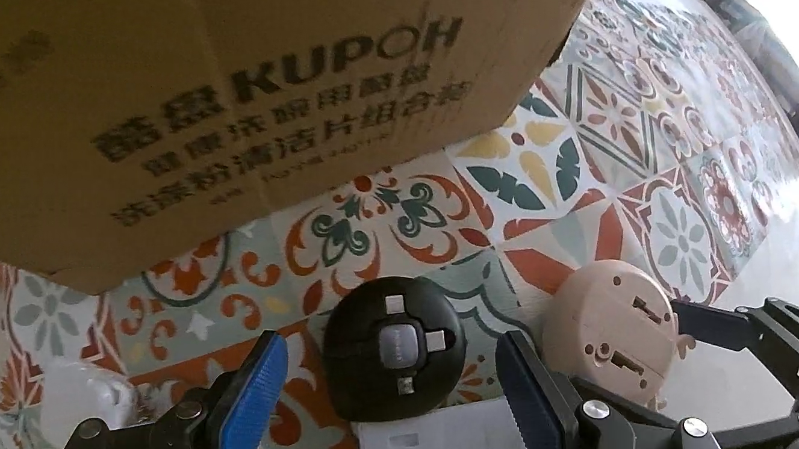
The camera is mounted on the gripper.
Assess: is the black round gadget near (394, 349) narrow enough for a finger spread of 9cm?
Yep

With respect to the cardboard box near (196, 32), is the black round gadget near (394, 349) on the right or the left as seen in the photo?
Right

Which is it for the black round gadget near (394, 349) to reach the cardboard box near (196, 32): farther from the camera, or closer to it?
Closer

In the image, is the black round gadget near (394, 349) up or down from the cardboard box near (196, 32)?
Down

